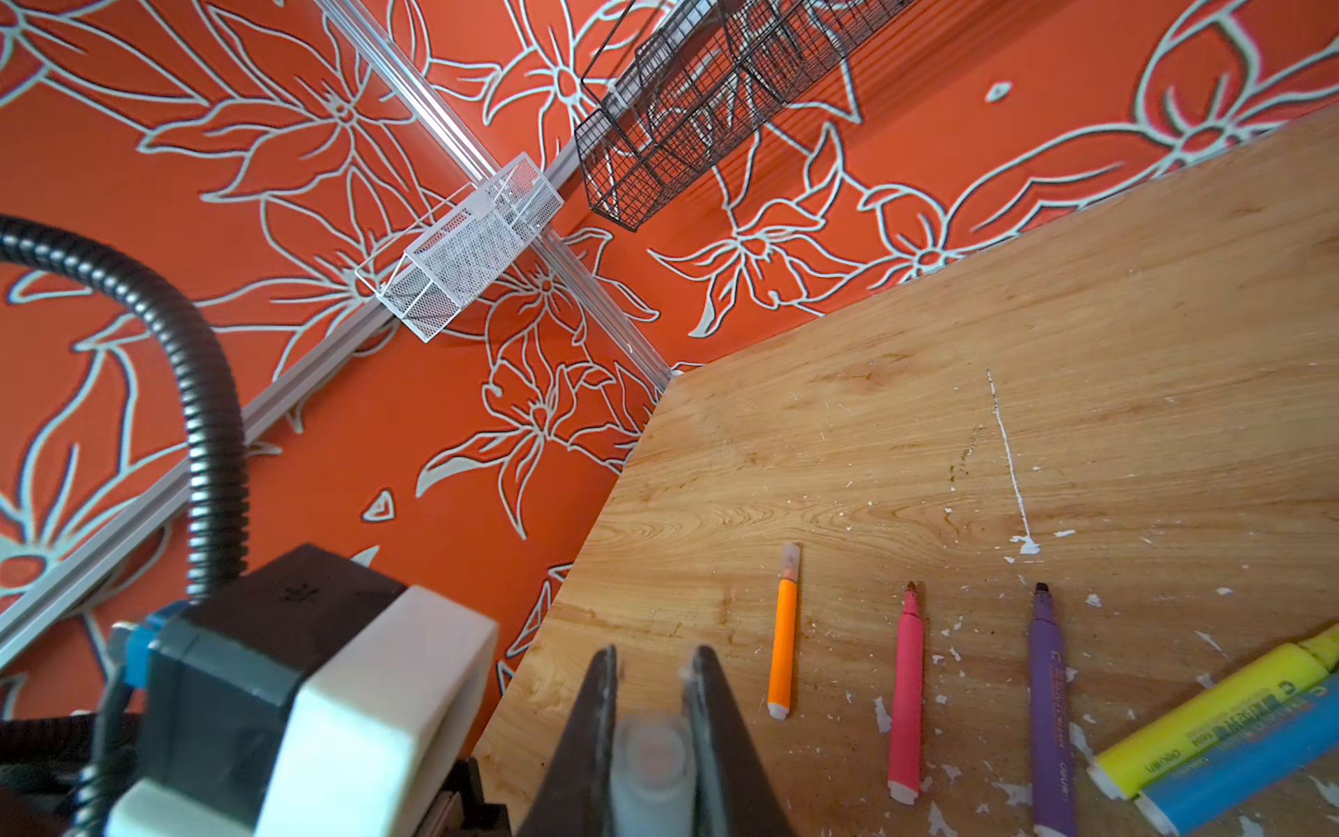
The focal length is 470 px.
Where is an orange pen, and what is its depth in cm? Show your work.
Pixel: (783, 637)
Endpoints: (777, 719), (792, 543)
Apparent span = sqrt((792 - 777)^2 + (719 - 543)^2) = 177 px
True span ≈ 13.5 cm
Distance from the camera = focal length * true span / apparent span = 470 * 13.5 / 177 = 35.8 cm
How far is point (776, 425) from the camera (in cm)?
58.6
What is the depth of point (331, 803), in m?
0.070
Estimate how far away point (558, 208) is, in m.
0.726
